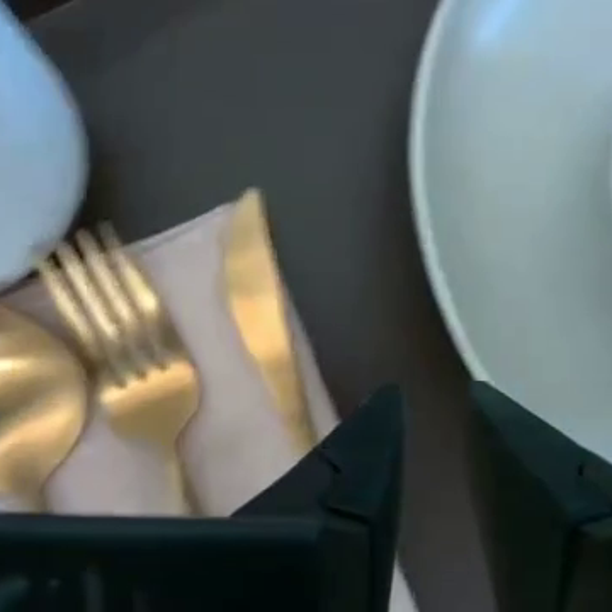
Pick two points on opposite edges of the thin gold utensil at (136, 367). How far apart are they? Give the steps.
Actual size ≈ 2.5 cm
Edges: (98, 386), (182, 346)
Size in pixels = √((182 − 98)² + (386 − 346)²) = 93 px
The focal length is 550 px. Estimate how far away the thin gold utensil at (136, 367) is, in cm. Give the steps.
Depth = focal length × actual size / size in pixels = 550 × 2.5 / 93 = 14.8 cm
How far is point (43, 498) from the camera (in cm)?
14.9
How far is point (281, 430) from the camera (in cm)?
16.0
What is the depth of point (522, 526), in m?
0.07
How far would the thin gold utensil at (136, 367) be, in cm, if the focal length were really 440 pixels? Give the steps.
Depth = focal length × actual size / size in pixels = 440 × 2.5 / 93 = 11.8 cm
